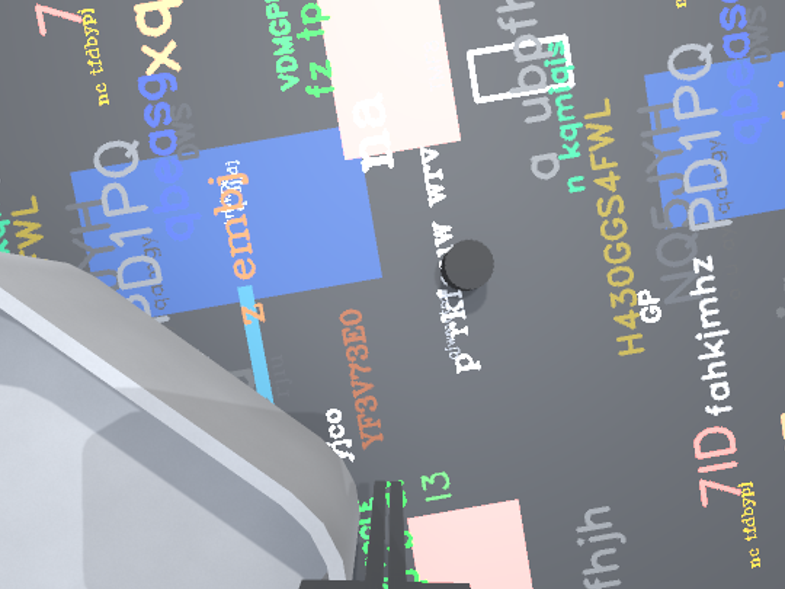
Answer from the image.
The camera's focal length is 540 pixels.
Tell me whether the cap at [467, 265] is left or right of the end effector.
The cap at [467, 265]? right.
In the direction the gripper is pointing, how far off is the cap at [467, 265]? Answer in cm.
4.1 cm more.
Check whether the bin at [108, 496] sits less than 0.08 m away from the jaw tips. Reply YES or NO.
NO
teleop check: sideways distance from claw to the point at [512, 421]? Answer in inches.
About 1.8 in to the right, I think.
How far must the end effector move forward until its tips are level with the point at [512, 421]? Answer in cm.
Looks like 5.3 cm.
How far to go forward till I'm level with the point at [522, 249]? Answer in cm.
Roughly 5.6 cm ahead of the tips.
